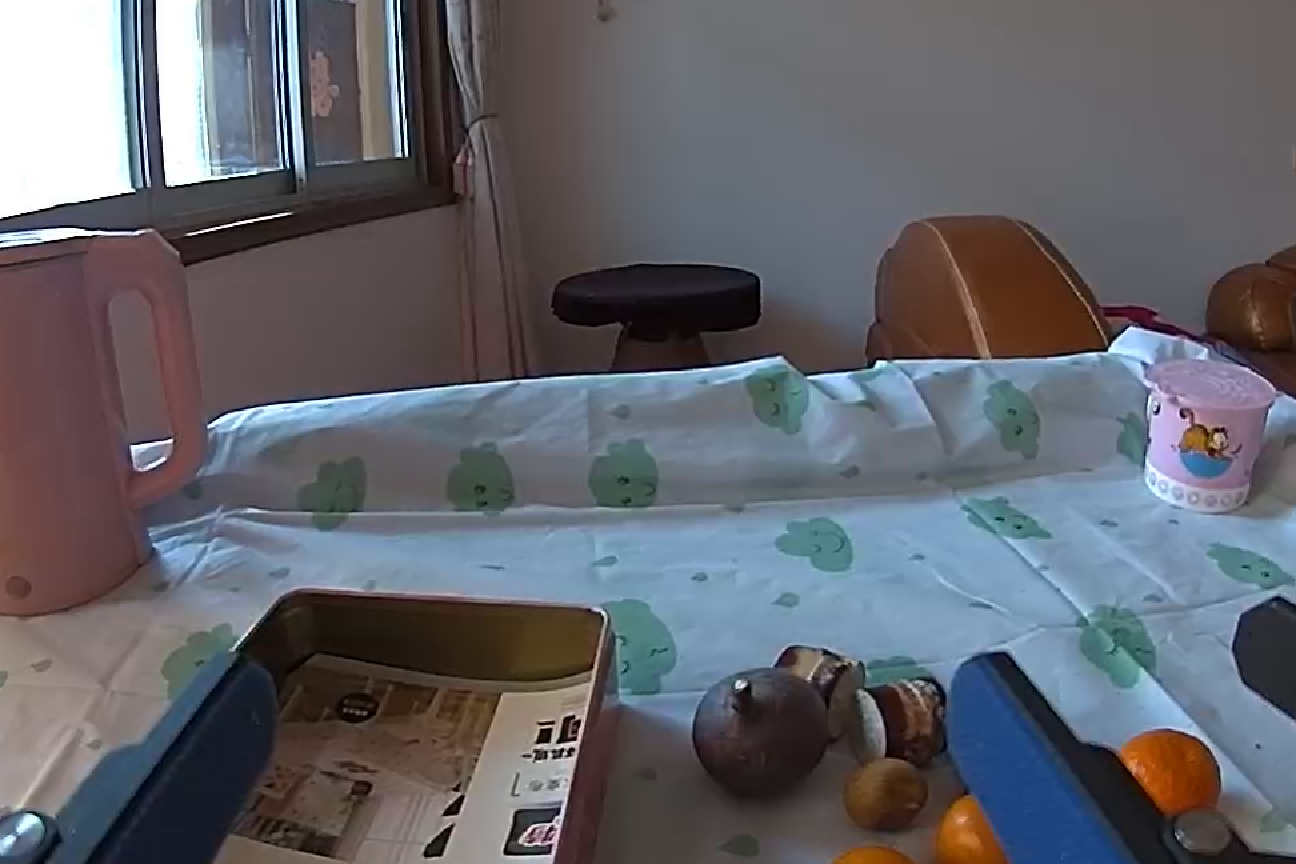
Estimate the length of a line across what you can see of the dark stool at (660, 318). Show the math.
True size ~ 55.3 cm
Edge pixels: (558, 318), (758, 318)
Size in the image = 758 - 558 = 200 px
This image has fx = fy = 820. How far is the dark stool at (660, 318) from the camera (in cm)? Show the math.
Depth = focal length * true size / size in the image = 820 * 55.3 / 200 = 226.7 cm
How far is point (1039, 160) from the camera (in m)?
2.25
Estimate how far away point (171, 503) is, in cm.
50.6
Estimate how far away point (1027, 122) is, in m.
2.23
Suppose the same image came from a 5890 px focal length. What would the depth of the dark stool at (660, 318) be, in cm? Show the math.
Depth = focal length * true size / size in the image = 5890 * 55.3 / 200 = 1628.6 cm
